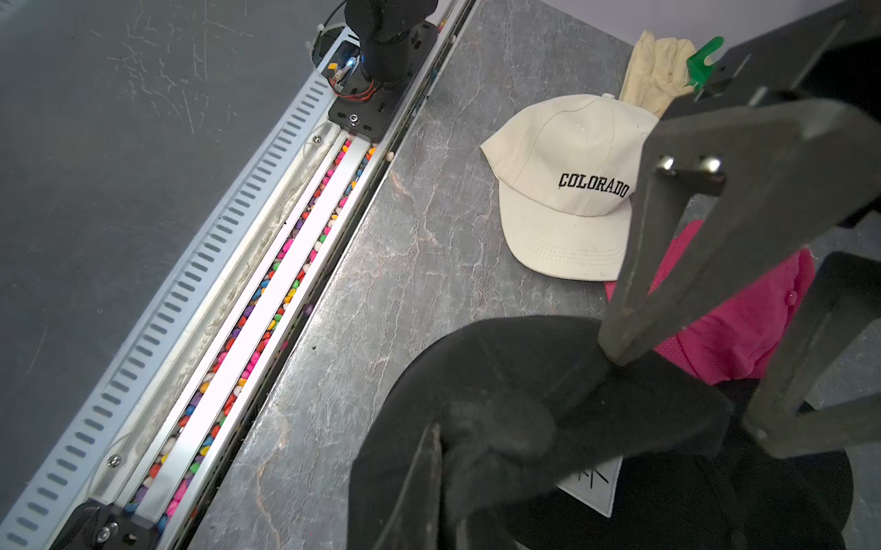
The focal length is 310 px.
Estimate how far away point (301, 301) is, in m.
0.335
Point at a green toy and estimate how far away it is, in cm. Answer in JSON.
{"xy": [699, 61], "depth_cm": 46.5}
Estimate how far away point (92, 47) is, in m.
0.376
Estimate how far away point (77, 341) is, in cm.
29.7
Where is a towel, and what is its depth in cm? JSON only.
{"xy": [654, 72], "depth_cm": 47.8}
